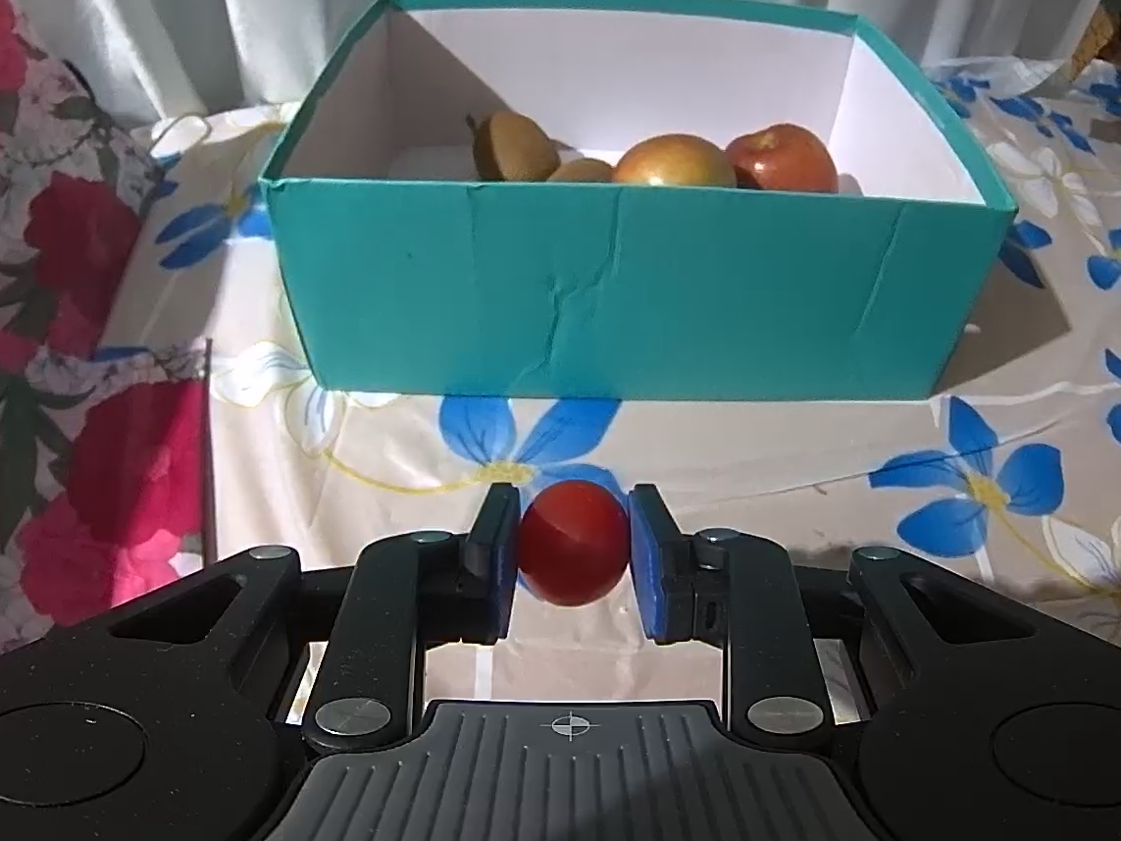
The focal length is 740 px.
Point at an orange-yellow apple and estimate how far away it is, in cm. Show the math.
Location: (675, 161)
Edge pixels: (619, 160), (729, 160)
Size in the image = 729 - 619 = 110 px
True size: about 5.3 cm
Depth = focal length * true size / size in the image = 740 * 5.3 / 110 = 35.7 cm
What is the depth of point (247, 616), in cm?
7.4
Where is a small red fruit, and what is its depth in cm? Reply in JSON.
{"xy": [573, 542], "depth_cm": 12.5}
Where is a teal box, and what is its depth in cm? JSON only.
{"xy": [626, 287], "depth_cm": 27.0}
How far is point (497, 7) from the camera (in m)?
0.395
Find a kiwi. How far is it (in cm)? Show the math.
Location: (511, 143)
Edge pixels: (473, 146), (558, 146)
Size in the image = 558 - 473 = 85 px
True size: about 4.9 cm
Depth = focal length * true size / size in the image = 740 * 4.9 / 85 = 42.7 cm
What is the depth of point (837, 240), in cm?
25.3
